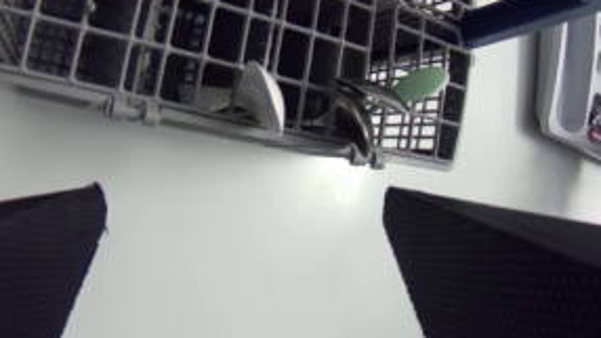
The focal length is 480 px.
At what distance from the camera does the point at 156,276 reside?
0.927 feet

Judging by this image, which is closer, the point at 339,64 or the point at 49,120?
the point at 339,64

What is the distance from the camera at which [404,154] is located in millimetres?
221

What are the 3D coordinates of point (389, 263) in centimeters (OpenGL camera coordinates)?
(7.2, -7.7, -37.4)

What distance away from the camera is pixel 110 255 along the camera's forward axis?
26.7 cm

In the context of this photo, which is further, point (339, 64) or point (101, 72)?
point (339, 64)

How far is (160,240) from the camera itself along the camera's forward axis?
0.282m

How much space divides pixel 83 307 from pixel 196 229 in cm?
8.7

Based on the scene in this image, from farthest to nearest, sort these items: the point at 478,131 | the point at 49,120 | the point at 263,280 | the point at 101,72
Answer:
the point at 478,131
the point at 263,280
the point at 49,120
the point at 101,72

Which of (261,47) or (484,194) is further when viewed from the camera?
(484,194)

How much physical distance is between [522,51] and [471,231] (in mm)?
448

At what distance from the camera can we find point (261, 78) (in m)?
0.155

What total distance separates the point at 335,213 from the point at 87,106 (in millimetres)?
186

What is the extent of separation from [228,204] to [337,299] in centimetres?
11.7

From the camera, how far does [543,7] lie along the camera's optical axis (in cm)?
17.1

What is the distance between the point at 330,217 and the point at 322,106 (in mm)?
163

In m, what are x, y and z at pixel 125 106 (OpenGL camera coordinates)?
(-0.058, 0.020, -0.149)

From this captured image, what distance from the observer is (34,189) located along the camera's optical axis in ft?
0.794

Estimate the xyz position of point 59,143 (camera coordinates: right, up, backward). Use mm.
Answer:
(-137, 11, -248)

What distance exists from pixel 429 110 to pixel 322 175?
12.3 centimetres

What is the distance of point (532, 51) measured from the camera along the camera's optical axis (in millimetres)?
467

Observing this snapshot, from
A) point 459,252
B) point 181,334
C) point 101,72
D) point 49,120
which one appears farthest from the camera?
point 181,334

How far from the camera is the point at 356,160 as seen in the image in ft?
0.661
